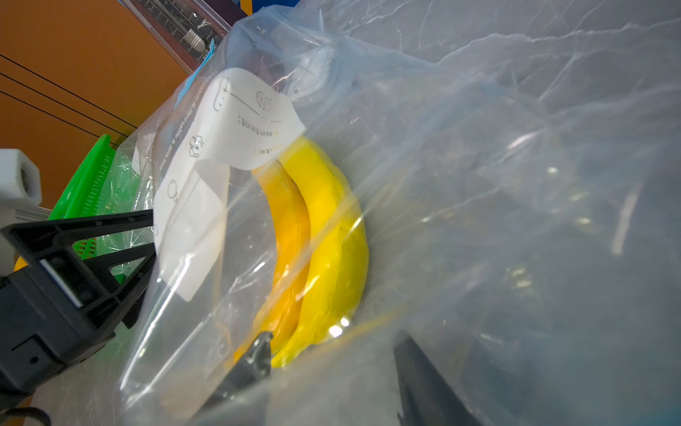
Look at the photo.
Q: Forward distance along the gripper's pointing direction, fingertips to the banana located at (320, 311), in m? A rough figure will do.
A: 0.03 metres
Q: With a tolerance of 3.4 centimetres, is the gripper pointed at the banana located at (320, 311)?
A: yes
